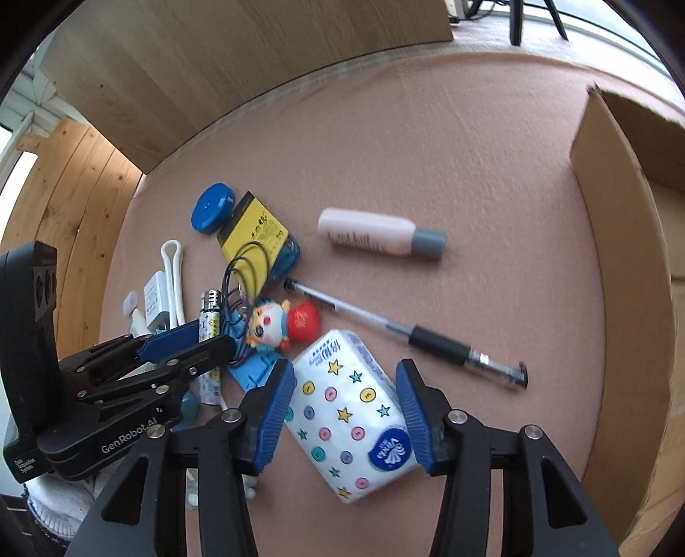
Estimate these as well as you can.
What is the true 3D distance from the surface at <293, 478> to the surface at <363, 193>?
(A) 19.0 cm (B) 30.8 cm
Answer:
A
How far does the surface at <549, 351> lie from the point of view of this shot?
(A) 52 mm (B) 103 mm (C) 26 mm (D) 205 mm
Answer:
B
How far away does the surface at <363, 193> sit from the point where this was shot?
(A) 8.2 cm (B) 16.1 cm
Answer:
B
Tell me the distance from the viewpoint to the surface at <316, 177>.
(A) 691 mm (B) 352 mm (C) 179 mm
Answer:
C
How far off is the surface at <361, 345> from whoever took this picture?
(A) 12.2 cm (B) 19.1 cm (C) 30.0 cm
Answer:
A
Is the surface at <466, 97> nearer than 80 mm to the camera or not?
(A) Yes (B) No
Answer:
B
